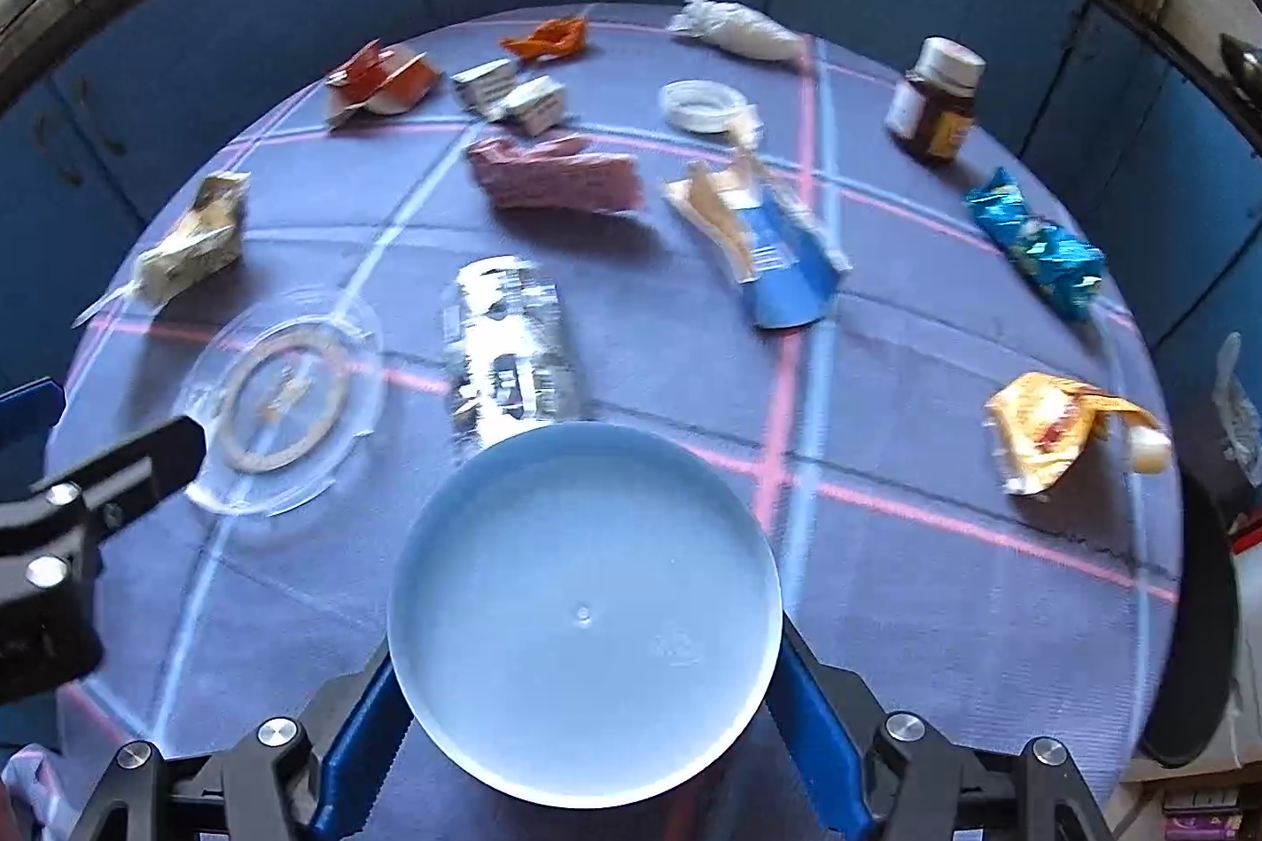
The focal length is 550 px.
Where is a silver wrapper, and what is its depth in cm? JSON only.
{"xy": [508, 352], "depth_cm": 14.7}
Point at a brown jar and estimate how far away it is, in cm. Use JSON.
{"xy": [938, 99], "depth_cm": 18.0}
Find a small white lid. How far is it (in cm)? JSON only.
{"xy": [703, 105], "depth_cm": 22.9}
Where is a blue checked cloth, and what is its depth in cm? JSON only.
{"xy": [902, 587], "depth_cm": 13.8}
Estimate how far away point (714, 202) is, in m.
0.170
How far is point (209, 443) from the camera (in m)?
0.167
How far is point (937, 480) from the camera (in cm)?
15.0
